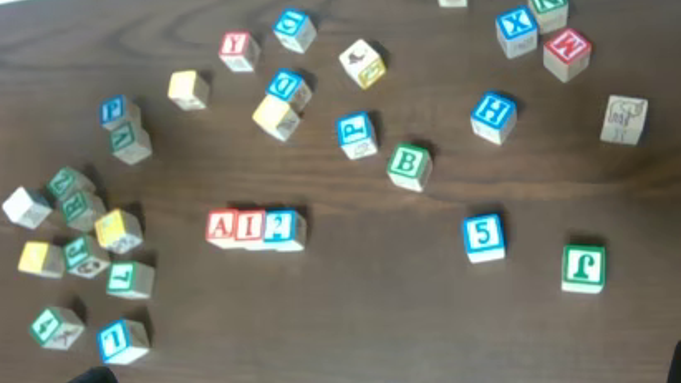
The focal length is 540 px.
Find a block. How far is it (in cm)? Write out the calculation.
Position in the image: (567, 50)
Edge pixels: (552, 39), (582, 70)
Size in the image = sqrt((582 - 552)^2 + (70 - 39)^2) = 43 px
True size ≈ 3.9 cm
Distance from the camera = focal length * true size / size in the image = 540 * 3.9 / 43 = 49.0 cm
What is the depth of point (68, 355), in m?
0.541
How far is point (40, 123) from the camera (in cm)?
66.1
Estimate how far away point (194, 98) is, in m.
0.579
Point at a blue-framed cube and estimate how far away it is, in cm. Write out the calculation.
Position in the image: (481, 229)
Edge pixels: (480, 215), (487, 261)
Size in the image = sqrt((487 - 480)^2 + (261 - 215)^2) = 47 px
True size ≈ 3.9 cm
Distance from the camera = focal length * true size / size in the image = 540 * 3.9 / 47 = 44.8 cm
